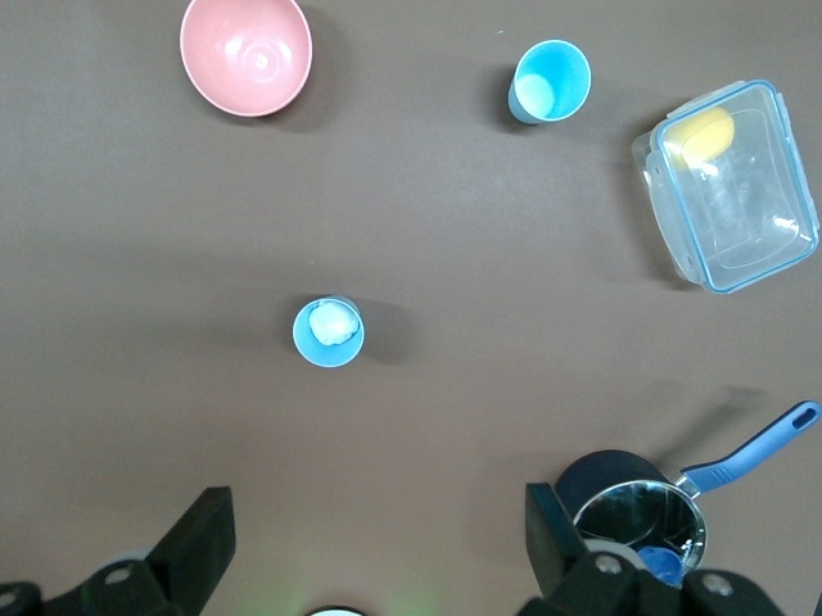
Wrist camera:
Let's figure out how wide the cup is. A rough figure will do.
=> about 8 cm
